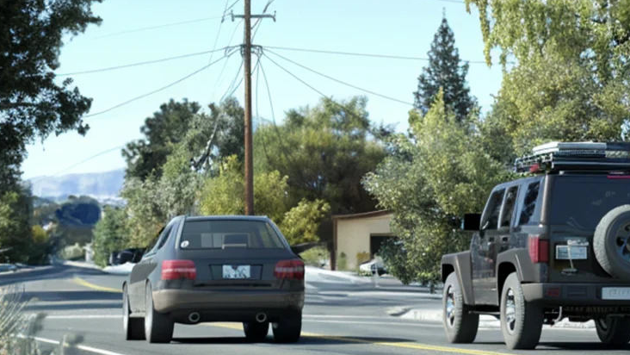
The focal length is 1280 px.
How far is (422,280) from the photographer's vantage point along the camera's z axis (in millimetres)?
33317

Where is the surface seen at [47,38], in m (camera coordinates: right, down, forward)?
(-8.11, -4.22, 38.87)

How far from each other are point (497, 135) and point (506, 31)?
8545mm

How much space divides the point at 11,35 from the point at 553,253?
89.8 ft

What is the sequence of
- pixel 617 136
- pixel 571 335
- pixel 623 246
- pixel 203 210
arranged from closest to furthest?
1. pixel 623 246
2. pixel 571 335
3. pixel 617 136
4. pixel 203 210

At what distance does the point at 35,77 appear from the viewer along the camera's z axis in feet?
130

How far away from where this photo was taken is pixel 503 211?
51.9 ft

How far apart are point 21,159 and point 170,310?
27.1 meters

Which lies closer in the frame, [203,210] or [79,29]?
[79,29]

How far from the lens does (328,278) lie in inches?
2362

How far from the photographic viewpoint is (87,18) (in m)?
39.9

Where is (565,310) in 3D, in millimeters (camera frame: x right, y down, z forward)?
(2861, 1522, 14595)

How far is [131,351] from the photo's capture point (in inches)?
597

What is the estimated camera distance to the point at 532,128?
3276cm

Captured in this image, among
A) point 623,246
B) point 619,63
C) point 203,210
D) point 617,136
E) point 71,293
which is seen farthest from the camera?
point 203,210

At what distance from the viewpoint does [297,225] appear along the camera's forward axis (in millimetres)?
64452

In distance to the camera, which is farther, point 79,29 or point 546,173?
point 79,29

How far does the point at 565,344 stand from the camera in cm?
1648

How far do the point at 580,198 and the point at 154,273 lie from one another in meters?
5.25

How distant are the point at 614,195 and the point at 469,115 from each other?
21.3 metres

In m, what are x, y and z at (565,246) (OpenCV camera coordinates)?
(2.79, 0.77, 14.22)

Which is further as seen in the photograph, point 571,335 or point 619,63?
point 619,63

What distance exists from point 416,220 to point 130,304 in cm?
1532
